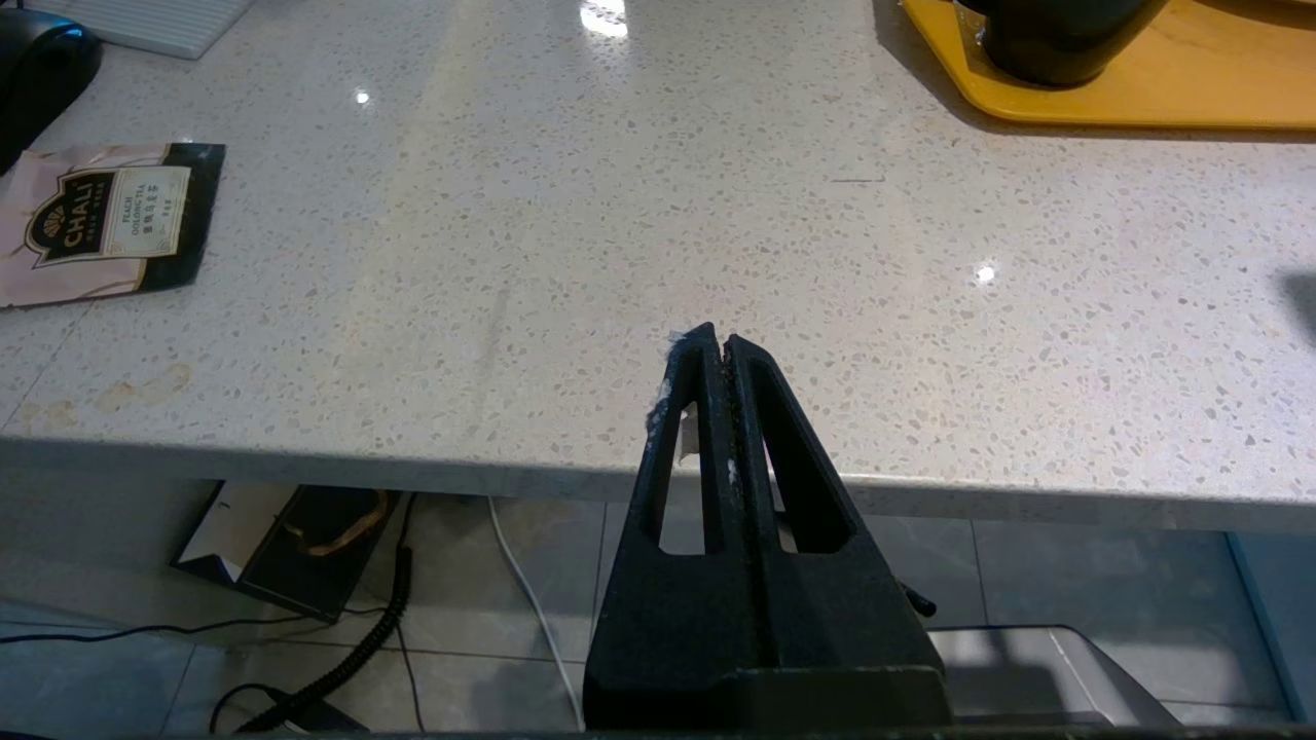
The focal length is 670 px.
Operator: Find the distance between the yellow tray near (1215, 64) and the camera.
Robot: 35.8 centimeters
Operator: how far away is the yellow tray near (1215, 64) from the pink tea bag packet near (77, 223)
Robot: 57.5 centimeters
